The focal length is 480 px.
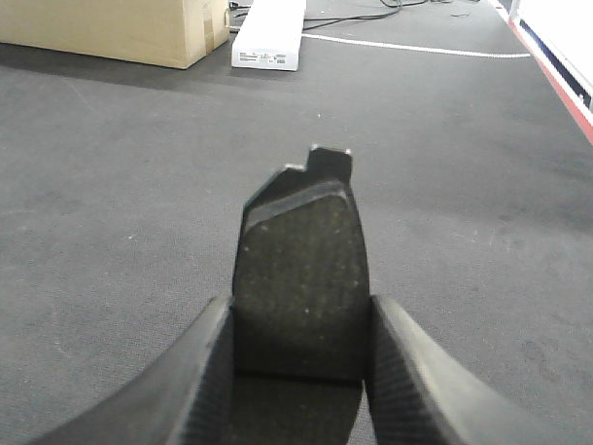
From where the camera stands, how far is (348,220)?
0.393ft

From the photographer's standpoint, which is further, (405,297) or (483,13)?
(483,13)

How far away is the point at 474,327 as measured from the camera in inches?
17.81

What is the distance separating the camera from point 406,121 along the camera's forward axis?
84.1 centimetres

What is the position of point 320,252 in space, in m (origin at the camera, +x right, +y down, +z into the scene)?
(0.006, 0.007, 0.119)

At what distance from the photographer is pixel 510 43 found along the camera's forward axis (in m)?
1.25

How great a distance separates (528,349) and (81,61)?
3.197 ft

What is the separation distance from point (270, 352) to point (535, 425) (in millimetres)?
63

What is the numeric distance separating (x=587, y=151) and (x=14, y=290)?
2.679 ft

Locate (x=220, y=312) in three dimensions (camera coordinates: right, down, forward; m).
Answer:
(-0.018, 0.021, 0.114)

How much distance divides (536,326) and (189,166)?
46.8 centimetres

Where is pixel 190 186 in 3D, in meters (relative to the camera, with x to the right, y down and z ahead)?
(-0.139, -0.047, 0.630)

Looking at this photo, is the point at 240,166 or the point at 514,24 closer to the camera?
the point at 240,166

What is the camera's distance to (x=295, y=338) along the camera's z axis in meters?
0.12

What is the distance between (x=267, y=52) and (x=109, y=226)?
592mm

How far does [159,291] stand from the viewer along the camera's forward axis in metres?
0.47

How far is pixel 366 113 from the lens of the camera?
86.0 cm

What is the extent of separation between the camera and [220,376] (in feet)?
0.34

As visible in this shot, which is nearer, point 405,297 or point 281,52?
point 405,297

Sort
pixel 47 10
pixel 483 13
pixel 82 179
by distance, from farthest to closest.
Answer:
1. pixel 483 13
2. pixel 47 10
3. pixel 82 179

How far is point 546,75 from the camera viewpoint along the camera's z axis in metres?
1.06

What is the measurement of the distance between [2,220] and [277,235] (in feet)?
1.80

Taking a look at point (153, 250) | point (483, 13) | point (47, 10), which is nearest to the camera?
point (153, 250)
